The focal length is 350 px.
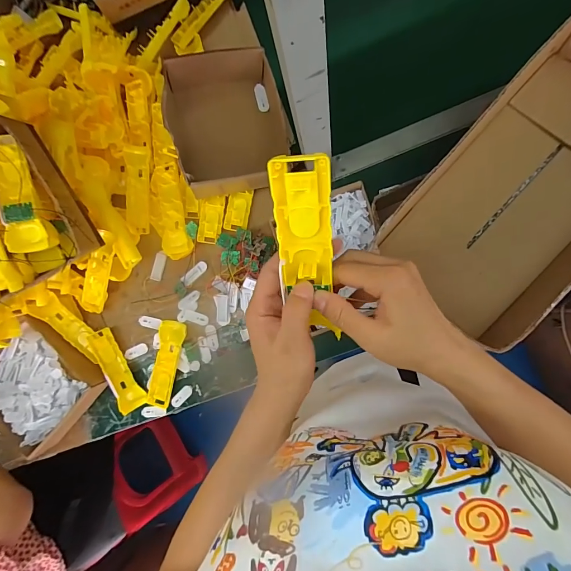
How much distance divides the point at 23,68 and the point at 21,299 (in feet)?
1.555

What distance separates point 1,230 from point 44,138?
17.2 centimetres

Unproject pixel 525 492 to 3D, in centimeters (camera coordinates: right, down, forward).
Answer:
(12.7, 10.9, 18.2)

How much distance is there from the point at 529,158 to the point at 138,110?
2.155 ft

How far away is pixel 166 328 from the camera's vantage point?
0.638 meters

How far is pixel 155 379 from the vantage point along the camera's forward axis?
2.114 ft

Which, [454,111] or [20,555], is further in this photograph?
[20,555]

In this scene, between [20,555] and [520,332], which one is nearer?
[520,332]

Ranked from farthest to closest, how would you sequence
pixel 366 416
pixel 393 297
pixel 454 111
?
pixel 454 111, pixel 366 416, pixel 393 297

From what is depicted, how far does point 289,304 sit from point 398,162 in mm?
457

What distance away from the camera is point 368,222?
567 mm

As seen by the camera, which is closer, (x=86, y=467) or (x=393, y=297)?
(x=393, y=297)

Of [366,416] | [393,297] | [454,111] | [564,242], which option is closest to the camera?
[393,297]

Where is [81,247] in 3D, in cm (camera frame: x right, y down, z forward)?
(-30.0, -5.5, 50.8)

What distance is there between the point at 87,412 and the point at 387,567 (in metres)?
0.679

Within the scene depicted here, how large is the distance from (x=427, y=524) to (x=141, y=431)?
45.86 inches

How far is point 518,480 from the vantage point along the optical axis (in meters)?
0.189

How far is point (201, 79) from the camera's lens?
57.6cm

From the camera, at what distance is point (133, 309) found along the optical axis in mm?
673

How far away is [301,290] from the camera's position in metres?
0.280

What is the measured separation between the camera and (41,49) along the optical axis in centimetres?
69.6

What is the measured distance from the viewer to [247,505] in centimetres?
21.8

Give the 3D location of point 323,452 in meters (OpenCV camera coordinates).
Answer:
(0.027, 0.120, 0.249)
